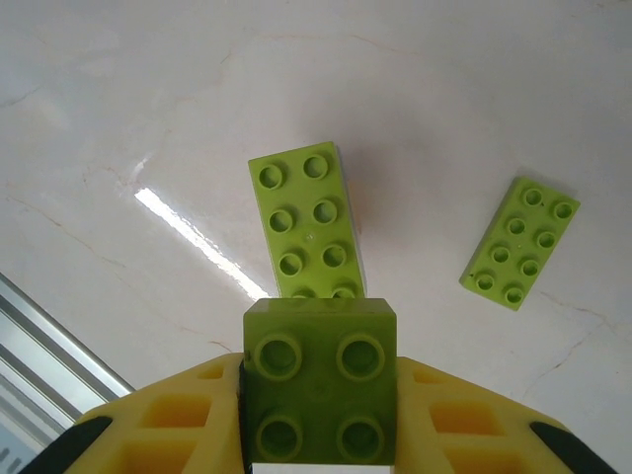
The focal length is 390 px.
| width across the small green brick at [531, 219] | 0.033 metres |
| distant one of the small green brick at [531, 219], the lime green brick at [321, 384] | the small green brick |
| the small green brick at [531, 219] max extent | 0.063 metres |
